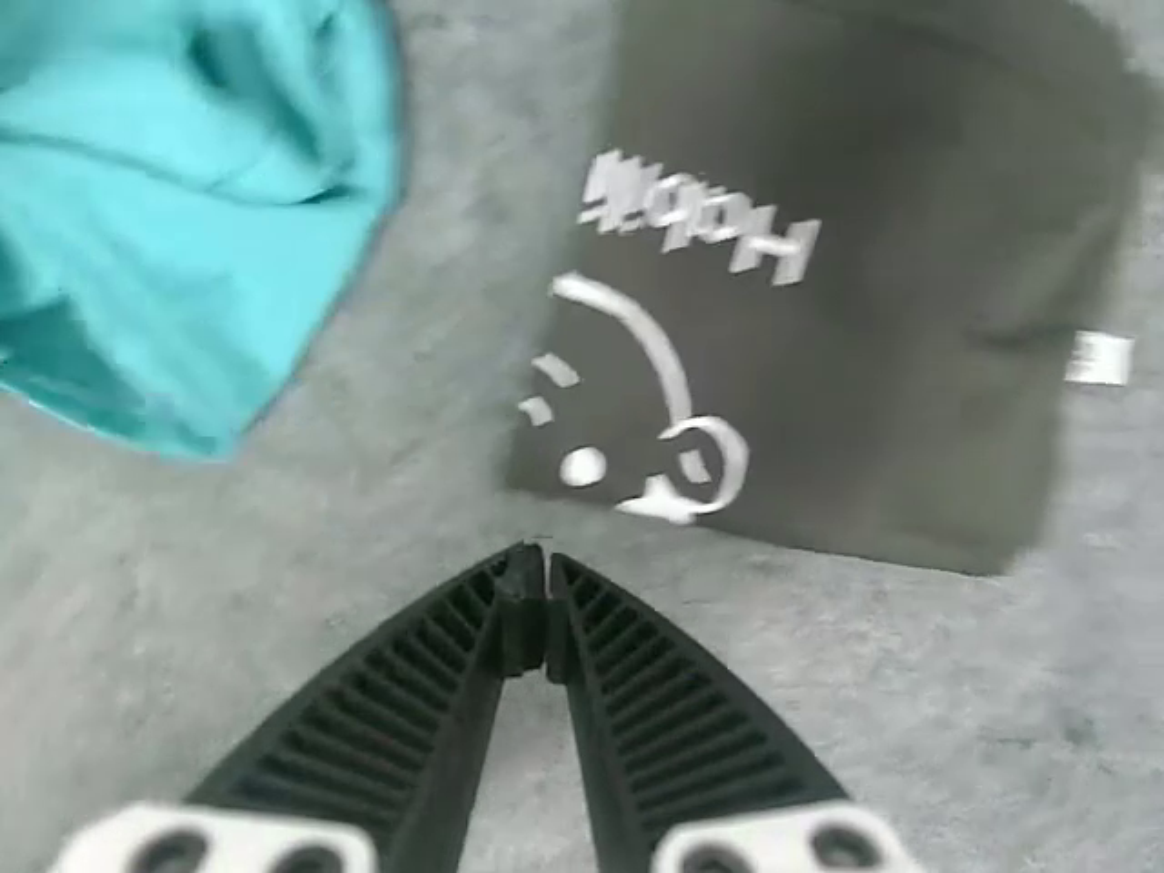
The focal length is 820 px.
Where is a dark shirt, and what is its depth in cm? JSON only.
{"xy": [857, 310], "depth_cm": 23.7}
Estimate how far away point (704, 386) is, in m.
0.242
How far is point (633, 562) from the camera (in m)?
0.267
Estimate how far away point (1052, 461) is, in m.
0.238
